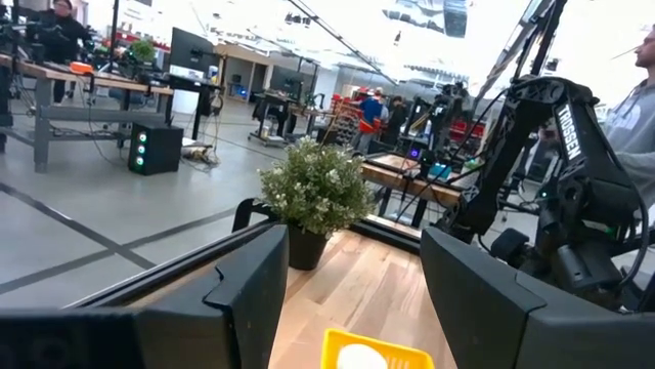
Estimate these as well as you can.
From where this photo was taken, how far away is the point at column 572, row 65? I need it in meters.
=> Estimated at 3.841m.
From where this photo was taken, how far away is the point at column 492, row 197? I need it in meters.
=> Estimated at 0.668m.
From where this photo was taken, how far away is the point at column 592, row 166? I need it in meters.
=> Estimated at 0.424m.
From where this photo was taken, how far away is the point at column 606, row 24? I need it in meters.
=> Estimated at 3.589m.
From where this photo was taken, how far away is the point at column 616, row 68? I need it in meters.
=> Estimated at 3.678m.
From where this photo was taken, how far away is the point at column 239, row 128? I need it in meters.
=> Estimated at 5.247m.
